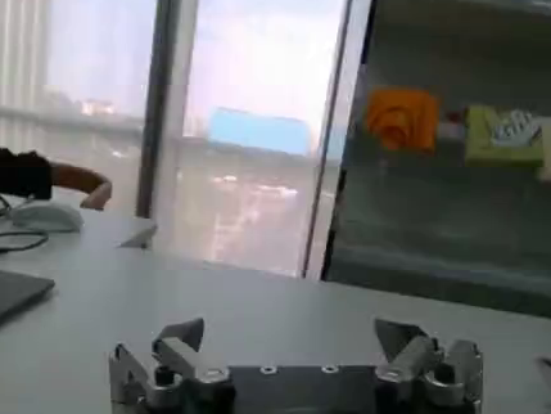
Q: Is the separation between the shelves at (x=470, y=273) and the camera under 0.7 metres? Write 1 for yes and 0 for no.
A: 0
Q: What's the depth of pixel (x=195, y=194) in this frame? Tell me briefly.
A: Pixel (x=195, y=194) appears at a camera distance of 1.768 metres.
